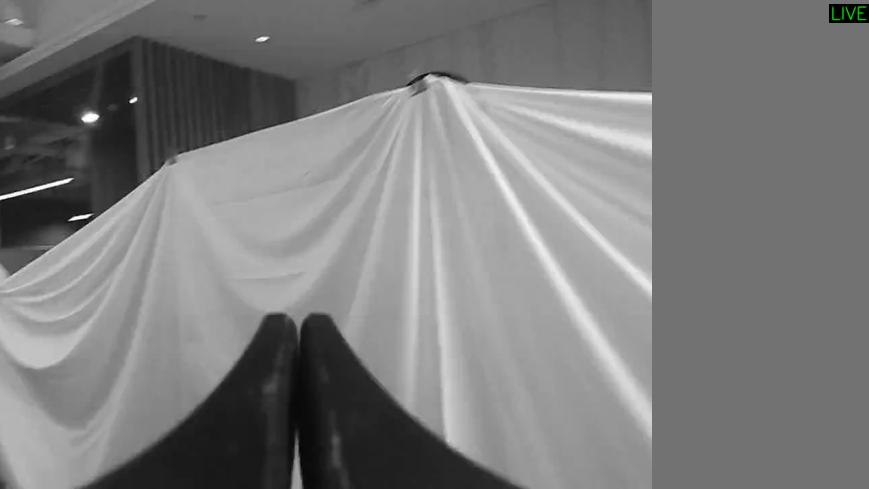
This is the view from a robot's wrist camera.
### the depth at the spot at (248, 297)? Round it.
2.1 m

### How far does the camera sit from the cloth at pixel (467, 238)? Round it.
1.5 m

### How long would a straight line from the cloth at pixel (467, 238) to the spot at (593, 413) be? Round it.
0.5 m

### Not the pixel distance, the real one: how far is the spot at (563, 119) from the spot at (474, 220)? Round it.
0.3 m

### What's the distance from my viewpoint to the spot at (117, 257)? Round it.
2.5 m

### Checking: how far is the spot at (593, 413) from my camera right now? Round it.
1.4 m

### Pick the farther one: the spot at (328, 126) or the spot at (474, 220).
the spot at (328, 126)

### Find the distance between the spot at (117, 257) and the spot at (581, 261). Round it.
1.8 m

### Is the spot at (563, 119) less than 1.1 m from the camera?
no

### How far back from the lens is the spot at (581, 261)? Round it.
1.4 m

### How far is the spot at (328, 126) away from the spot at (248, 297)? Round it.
0.6 m

